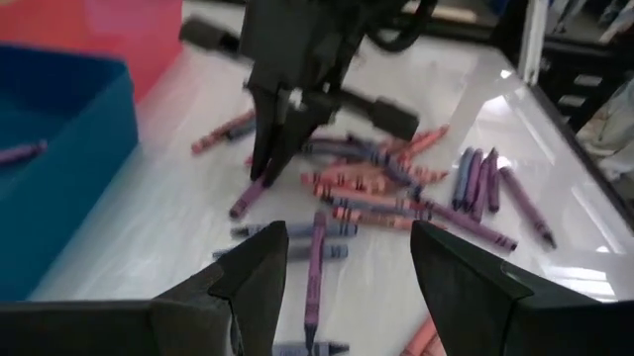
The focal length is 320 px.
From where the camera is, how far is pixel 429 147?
0.346 metres

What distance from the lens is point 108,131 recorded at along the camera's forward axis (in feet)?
0.771

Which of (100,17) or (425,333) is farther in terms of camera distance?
(100,17)

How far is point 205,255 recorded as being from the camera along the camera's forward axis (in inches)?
9.00

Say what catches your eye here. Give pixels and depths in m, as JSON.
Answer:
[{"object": "crayon", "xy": [255, 191], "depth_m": 0.272}]

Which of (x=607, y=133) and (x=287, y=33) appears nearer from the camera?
(x=287, y=33)

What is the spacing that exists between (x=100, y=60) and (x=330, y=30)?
0.654 feet

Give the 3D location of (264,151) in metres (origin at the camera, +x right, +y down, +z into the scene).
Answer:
(-0.045, -0.025, 0.263)

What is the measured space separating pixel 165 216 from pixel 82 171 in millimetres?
62

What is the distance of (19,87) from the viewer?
0.930 feet

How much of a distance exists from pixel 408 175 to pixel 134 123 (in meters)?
0.246

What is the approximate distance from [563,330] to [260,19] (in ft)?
0.668

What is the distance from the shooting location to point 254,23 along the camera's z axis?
196 mm

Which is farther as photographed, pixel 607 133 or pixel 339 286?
pixel 607 133

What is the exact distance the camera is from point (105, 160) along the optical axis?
23.9 centimetres

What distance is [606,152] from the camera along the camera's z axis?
7.229ft

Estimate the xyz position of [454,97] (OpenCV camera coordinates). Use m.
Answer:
(0.184, -0.115, 0.435)

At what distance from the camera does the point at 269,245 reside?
85mm
